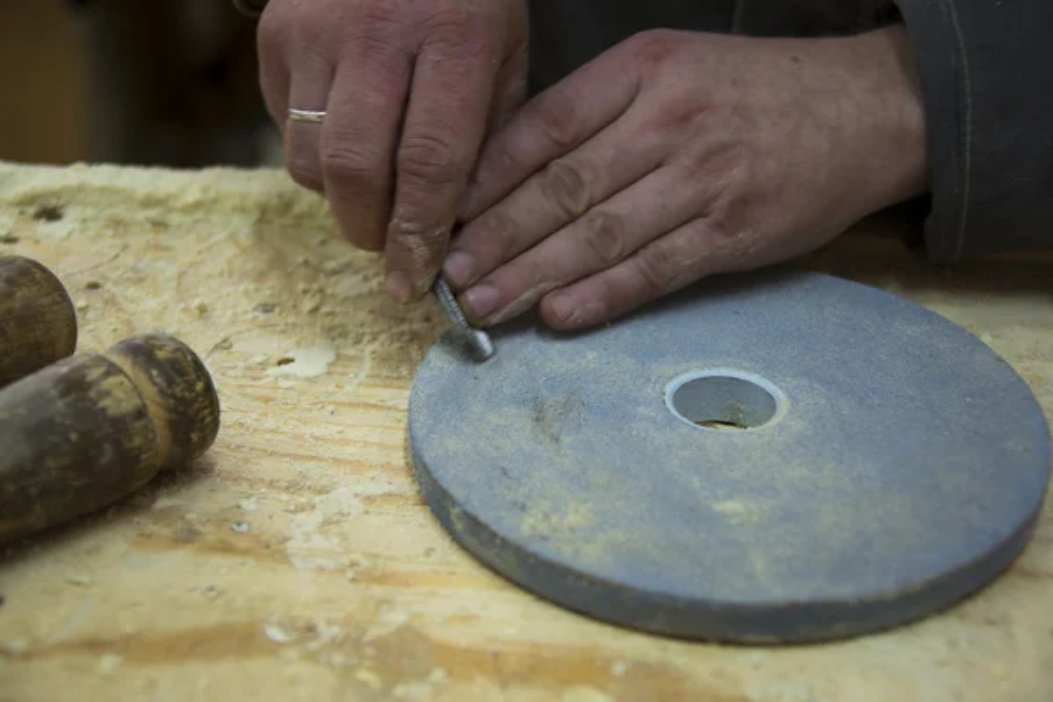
Question: I'm wondering how far the gray stone disc located at (x=746, y=465) is from the pointed metal tool located at (x=462, y=323).
a) 0.313 meters
b) 0.109 meters
c) 0.185 meters
d) 0.065 meters
Answer: b) 0.109 meters

Question: How long is the gray stone disc in reality?
a) 0.101 meters
b) 0.189 meters
Answer: b) 0.189 meters

Question: What's the physical length of the hole in grinding wheel?
a) 0.028 meters
b) 0.040 meters
c) 0.057 meters
Answer: b) 0.040 meters

